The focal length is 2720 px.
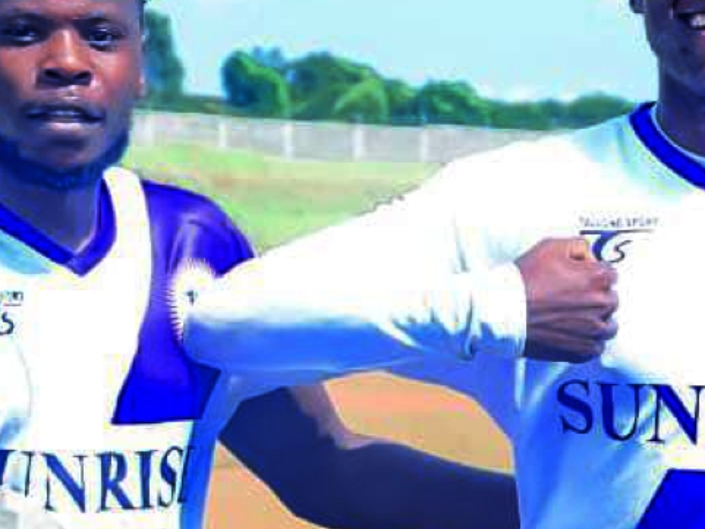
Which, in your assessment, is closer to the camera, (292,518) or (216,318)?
(216,318)

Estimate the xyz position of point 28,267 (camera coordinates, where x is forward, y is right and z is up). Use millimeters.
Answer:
(5320, -626, -6)

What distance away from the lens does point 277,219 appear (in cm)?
5764

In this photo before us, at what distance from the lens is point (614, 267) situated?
489 cm

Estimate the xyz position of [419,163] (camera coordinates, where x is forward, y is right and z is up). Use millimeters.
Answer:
(66344, 1642, 2464)

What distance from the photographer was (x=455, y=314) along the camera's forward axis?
4740 mm

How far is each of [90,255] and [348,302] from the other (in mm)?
750

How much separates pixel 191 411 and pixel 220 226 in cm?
43

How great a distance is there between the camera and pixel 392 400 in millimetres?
33268

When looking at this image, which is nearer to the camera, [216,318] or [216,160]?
[216,318]

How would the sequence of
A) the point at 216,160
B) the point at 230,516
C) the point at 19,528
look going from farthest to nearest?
the point at 216,160 > the point at 230,516 > the point at 19,528

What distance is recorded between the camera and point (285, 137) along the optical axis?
68.6 m

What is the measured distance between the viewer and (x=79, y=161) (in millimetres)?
5301

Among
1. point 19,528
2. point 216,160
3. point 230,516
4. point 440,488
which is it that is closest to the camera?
point 19,528

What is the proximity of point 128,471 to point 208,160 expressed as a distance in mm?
57969

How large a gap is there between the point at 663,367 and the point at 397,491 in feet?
3.40

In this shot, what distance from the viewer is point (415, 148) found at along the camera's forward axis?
6836 centimetres

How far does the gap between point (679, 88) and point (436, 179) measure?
0.49 metres

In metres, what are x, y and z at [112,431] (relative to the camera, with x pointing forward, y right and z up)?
(5.20, -0.46, -0.32)

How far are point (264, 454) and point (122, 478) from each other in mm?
585

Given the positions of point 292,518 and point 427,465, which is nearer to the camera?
point 427,465

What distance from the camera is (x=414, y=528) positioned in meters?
5.78

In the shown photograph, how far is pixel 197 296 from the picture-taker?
5.38 metres
